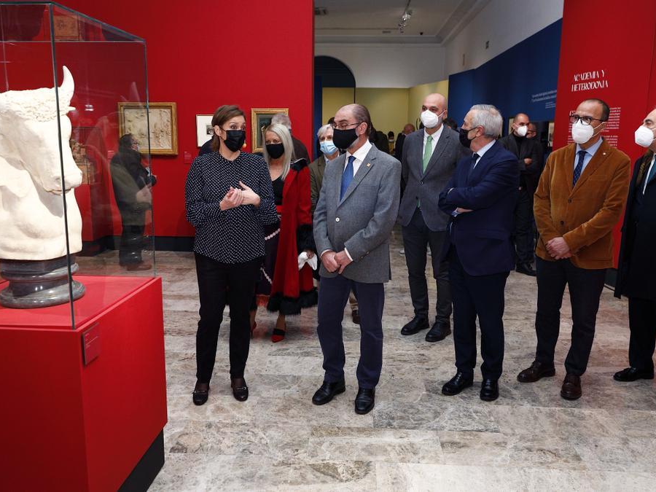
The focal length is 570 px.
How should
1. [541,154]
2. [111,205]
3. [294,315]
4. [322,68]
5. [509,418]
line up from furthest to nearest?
1. [322,68]
2. [541,154]
3. [294,315]
4. [509,418]
5. [111,205]

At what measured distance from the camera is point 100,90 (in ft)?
7.86

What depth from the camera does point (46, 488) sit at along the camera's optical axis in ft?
7.31

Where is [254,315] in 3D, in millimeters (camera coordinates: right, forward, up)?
(-649, 5021, -614)

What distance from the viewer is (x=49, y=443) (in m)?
2.19

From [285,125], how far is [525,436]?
2.87 meters

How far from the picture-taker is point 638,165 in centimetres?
418

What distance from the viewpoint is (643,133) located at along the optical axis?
150 inches

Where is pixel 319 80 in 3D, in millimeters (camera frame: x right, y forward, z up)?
(-273, 18688, 5405)

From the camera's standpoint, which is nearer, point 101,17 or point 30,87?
point 30,87

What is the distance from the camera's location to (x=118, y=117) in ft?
8.15

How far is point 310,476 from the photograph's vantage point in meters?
2.99

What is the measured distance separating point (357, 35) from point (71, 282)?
16857 millimetres

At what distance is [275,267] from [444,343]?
163 cm

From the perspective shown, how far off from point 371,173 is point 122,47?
1.55 m

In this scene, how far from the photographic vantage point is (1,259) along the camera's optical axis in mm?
2247

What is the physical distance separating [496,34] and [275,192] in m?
9.43

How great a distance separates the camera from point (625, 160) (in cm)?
366

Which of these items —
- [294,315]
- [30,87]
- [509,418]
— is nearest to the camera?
[30,87]

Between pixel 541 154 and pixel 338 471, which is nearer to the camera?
pixel 338 471

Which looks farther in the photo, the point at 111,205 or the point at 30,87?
the point at 111,205

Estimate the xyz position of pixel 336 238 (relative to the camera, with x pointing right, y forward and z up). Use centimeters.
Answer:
(5, 353, 4)

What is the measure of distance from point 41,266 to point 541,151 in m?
7.00
